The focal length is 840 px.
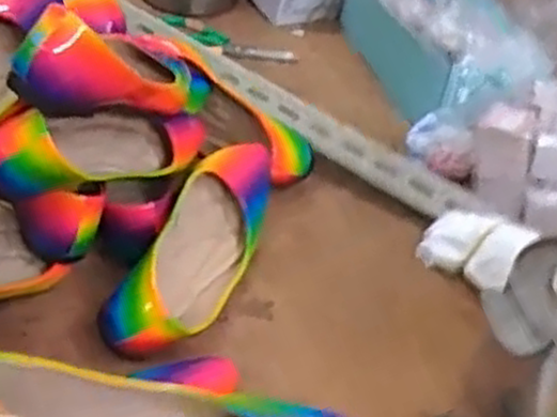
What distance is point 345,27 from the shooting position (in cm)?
116.2

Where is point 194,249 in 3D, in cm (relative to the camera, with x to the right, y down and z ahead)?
(-7.0, 3.4, 68.7)

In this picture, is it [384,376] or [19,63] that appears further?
[384,376]

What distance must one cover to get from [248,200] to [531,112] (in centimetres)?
28.3

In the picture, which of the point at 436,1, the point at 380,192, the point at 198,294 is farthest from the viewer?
the point at 436,1

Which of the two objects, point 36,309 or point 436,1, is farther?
point 436,1

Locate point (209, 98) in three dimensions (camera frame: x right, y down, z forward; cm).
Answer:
(-7.1, -11.1, 85.6)

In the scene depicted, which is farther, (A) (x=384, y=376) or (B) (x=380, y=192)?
(B) (x=380, y=192)

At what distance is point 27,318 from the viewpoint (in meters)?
0.657

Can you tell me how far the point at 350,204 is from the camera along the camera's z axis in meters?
0.827

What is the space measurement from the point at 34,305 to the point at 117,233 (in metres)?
0.096

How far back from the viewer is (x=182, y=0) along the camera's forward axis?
1.176 metres

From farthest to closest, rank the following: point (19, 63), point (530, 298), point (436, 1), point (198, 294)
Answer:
point (436, 1) → point (198, 294) → point (530, 298) → point (19, 63)

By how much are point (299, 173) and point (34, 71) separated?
1.042ft

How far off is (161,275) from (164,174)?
9.9 cm

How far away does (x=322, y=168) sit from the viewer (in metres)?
0.842

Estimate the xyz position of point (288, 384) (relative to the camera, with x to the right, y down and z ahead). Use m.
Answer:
(0.007, 0.133, 0.630)

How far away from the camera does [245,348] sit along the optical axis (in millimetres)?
648

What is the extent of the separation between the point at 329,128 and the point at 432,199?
125 mm

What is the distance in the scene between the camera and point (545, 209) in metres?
0.825

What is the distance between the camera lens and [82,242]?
65.2 cm

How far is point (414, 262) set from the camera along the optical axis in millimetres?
751

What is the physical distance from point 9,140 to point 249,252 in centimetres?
25.3
